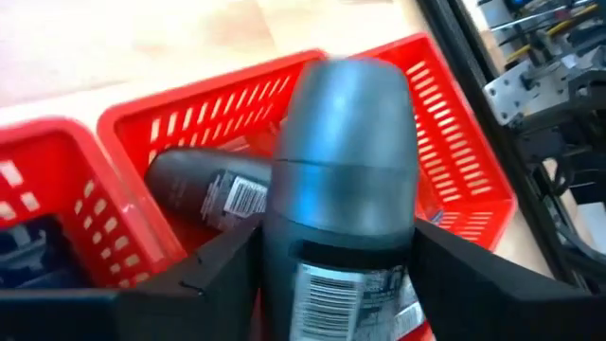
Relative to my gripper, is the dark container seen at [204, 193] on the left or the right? Left.
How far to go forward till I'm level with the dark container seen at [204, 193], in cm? 2.7 centimeters.
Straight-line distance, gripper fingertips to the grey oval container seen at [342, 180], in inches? 1.4 inches.
